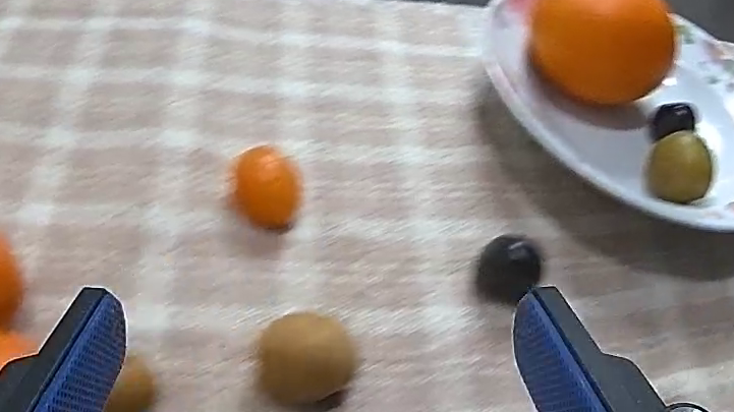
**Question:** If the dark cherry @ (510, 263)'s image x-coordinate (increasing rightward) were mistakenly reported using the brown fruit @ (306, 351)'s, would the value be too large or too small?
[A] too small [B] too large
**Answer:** A

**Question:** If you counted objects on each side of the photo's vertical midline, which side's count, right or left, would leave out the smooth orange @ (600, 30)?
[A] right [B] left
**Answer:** B

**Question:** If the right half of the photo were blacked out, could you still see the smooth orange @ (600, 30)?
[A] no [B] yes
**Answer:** A

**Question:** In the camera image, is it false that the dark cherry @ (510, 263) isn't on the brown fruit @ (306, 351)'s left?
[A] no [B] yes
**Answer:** A

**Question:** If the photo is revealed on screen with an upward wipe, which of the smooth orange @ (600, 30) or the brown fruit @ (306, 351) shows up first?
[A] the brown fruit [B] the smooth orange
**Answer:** A

